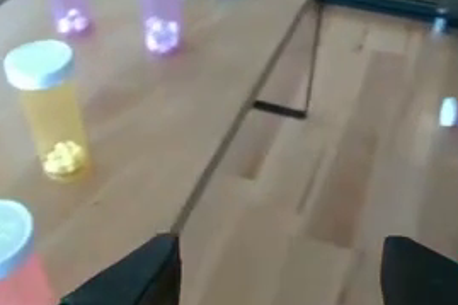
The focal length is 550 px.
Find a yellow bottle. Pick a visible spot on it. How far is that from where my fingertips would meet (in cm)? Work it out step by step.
Where the fingertips would meet: at (293, 263), depth ≈ 11.0 cm
Yellow bottle: at (40, 60), depth ≈ 22.3 cm
Forward = object depth - fingertip depth = 22.3 - 11.0 = 11.3 cm
Right of the fingertips ≈ -9.2 cm
Down from the fingertips ≈ -6.2 cm
Total distance = sqrt(forward^2 + right^2 + down^2) = sqrt(11.3^2 + (-9.2)^2 + (-6.2)^2) = 15.8 cm
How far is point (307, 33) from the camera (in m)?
0.65
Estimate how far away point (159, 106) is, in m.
0.30
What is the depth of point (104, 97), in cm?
30.5
